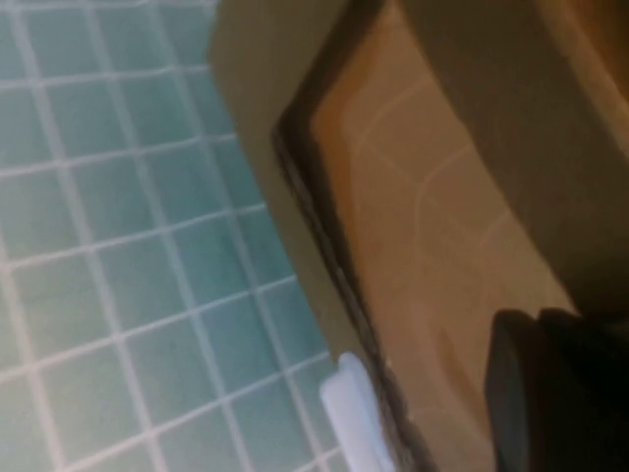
1. How far back from the lens is pixel 83,434 (inches)?
10.6 inches
2. How far from the camera would you say pixel 143,133 is (inches)?
13.2 inches
3. Could you estimate how far pixel 77,353 is from the camera (inches)?
11.0 inches
4. Quick sanity check: pixel 298,384 more than 20 inches out from the camera? (Y/N)
N
5. Give me the range from the camera to pixel 94,456. Measure in inches.
10.6 inches
6. Pixel 173,110 is how far from the camera (inches)?
13.8 inches
7. what is distance between pixel 143,133 and pixel 173,110
Measure in inches.
1.0 inches
